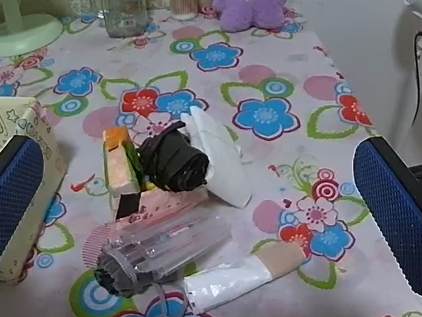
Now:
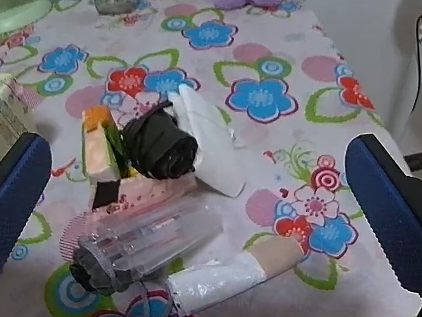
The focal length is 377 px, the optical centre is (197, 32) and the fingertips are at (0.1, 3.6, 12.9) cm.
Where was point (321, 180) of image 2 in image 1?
[321, 191]
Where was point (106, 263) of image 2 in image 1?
[128, 266]
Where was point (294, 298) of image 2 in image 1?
[298, 296]
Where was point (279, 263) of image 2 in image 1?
[284, 265]
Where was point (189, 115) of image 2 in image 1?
[200, 134]
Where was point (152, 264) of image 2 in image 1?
[170, 266]
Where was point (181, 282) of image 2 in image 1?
[195, 283]
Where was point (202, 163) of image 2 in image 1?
[213, 177]
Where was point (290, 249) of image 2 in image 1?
[293, 253]
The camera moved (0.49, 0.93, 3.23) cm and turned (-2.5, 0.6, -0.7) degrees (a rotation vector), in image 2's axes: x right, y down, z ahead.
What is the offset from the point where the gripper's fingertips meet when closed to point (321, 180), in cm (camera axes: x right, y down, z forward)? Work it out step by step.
In image 1: (321, 191)
Lens distortion: too large to triangulate
Estimated depth ≈ 30.5 cm
Right of the camera ≈ 11.1 cm
Down from the camera ≈ 13.2 cm
Offset = (right, down, depth) − fingertips = (11.1, 13.2, 30.5) − (0.1, 3.6, 12.9) = (11.0, 9.6, 17.6) cm
Would closing now pinch that exact spot? no
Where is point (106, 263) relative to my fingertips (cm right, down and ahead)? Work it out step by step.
In image 1: (128, 266)
Lens distortion: too large to triangulate
Estimated depth ≈ 20.5 cm
Right of the camera ≈ -5.9 cm
Down from the camera ≈ 14.9 cm
Offset = (right, down, depth) − fingertips = (-5.9, 14.9, 20.5) − (0.1, 3.6, 12.9) = (-6.0, 11.3, 7.6) cm
Would closing now pinch that exact spot? no
